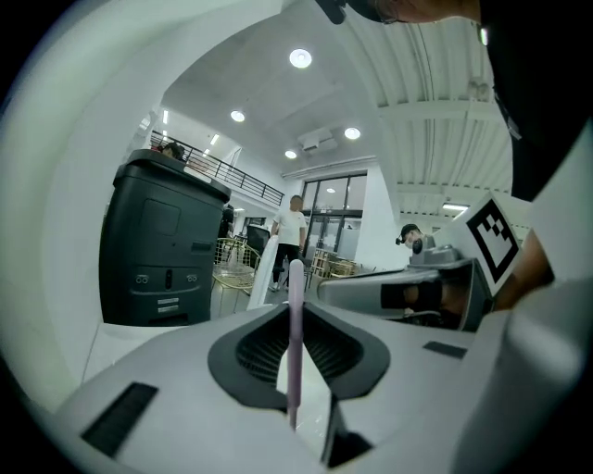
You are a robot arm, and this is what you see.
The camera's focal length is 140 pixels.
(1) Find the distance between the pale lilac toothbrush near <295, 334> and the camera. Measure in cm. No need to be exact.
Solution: 10 centimeters
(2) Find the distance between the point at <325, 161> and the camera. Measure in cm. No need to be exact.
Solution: 563 centimeters
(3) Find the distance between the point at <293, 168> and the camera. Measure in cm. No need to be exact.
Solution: 673 centimeters
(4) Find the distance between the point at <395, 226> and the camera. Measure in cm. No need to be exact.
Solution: 396 centimeters
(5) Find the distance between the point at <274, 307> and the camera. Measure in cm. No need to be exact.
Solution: 10 centimeters
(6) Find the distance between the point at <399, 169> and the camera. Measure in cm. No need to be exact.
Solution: 206 centimeters
